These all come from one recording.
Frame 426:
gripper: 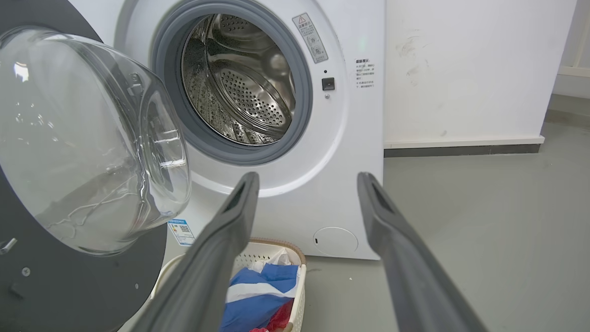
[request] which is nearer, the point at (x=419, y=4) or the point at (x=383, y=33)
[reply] The point at (x=383, y=33)
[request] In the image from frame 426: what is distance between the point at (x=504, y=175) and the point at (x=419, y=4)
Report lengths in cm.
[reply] 68.4 cm
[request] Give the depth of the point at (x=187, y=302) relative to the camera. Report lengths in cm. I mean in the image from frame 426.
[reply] 6.2 cm
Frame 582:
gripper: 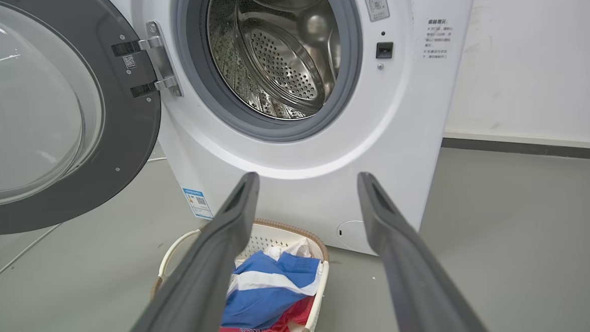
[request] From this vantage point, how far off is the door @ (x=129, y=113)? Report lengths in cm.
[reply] 47.0 cm
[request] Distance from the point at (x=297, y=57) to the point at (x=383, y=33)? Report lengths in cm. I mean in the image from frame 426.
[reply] 14.5 cm
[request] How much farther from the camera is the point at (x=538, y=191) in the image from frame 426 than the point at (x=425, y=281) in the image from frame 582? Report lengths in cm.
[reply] 70.9 cm
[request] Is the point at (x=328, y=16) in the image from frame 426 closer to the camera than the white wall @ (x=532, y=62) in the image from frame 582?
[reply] Yep
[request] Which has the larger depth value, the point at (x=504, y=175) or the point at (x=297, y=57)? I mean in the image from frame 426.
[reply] The point at (x=504, y=175)
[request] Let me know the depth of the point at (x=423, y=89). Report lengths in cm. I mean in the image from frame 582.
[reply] 34.2 cm
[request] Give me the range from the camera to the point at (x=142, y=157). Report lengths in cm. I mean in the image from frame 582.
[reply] 52.0 cm
